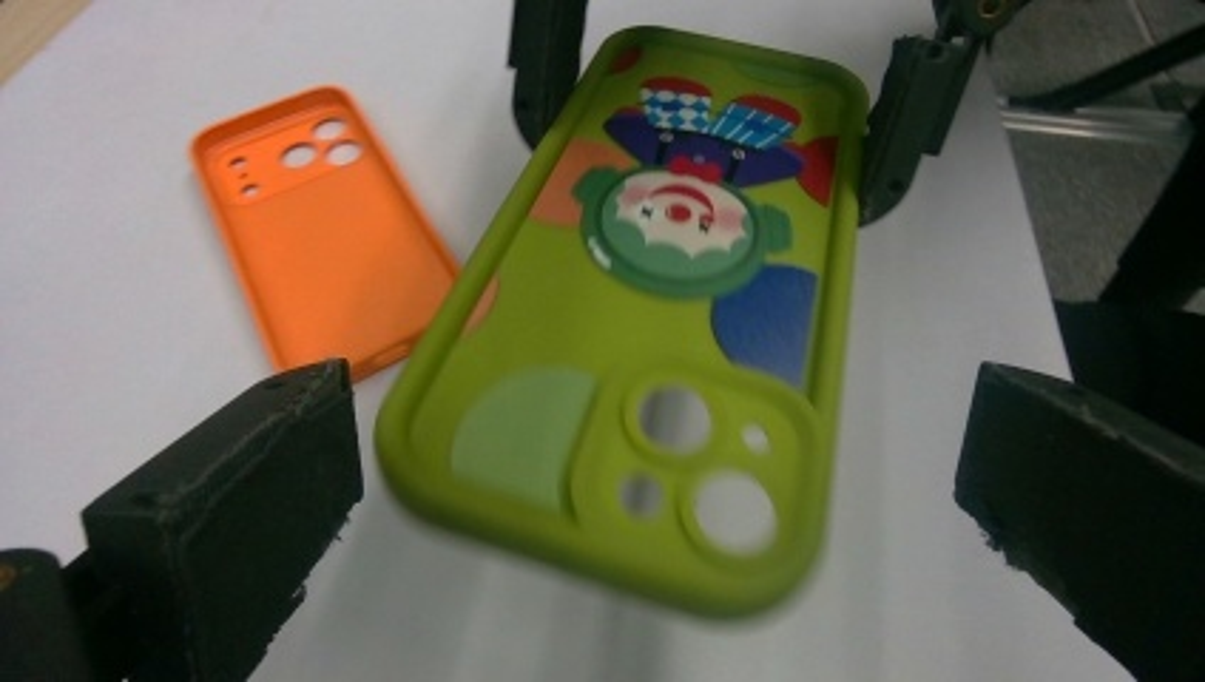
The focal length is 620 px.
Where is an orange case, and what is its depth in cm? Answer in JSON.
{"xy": [333, 231], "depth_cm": 25.8}
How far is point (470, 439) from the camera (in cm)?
10.0
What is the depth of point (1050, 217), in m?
1.18
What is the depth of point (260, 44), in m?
0.33
